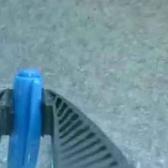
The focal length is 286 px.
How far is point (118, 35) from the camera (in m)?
0.305
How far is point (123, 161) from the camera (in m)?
0.087
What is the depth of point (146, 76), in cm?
29.1
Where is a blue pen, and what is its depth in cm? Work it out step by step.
Location: (27, 125)
Edges: (13, 131), (40, 133)
Size in the image = sqrt((40 - 13)**2 + (133 - 131)**2) = 27 px
True size ~ 1.2 cm
Distance from the camera = focal length * true size / size in the image = 286 * 1.2 / 27 = 12.7 cm
